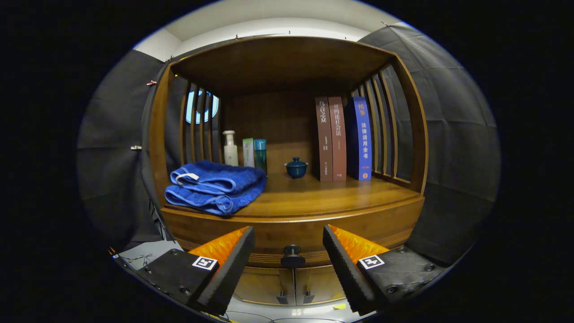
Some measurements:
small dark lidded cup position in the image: x=295, y=168
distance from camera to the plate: No plate in view
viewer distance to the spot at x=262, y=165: 44 centimeters
